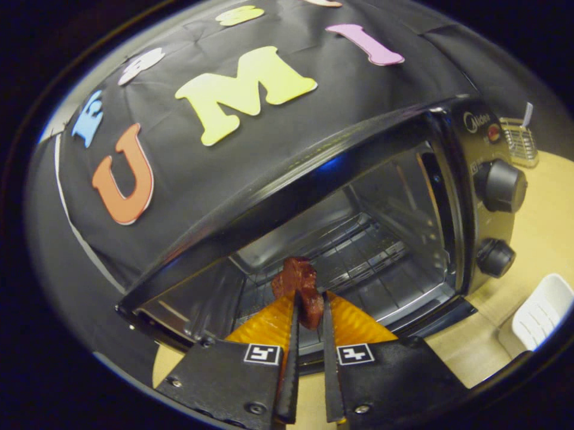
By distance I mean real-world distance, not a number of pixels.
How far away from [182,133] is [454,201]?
58.1cm

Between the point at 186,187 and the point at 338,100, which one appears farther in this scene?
the point at 186,187

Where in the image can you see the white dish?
[540, 310]

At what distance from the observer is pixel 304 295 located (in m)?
0.121

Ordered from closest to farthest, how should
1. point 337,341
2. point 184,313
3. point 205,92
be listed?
point 337,341 < point 184,313 < point 205,92

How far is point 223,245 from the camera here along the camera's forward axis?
0.097 meters

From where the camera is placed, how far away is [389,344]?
55 millimetres

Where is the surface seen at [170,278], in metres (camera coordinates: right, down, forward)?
(-0.085, 0.050, 0.112)

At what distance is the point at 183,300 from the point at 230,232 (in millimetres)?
166

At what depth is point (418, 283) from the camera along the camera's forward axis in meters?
0.147

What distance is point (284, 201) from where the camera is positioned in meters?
0.085

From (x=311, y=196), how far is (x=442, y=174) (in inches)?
2.87

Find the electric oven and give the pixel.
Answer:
[342,197]

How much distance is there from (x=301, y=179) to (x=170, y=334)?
21.2 centimetres

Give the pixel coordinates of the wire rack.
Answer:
(355, 257)

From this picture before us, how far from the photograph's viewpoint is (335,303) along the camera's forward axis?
11.2 centimetres

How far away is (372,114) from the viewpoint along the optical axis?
419 millimetres

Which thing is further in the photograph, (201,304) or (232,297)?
(232,297)

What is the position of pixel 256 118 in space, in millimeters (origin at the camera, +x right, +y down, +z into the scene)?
(-85, -281, 434)

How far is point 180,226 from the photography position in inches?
19.86
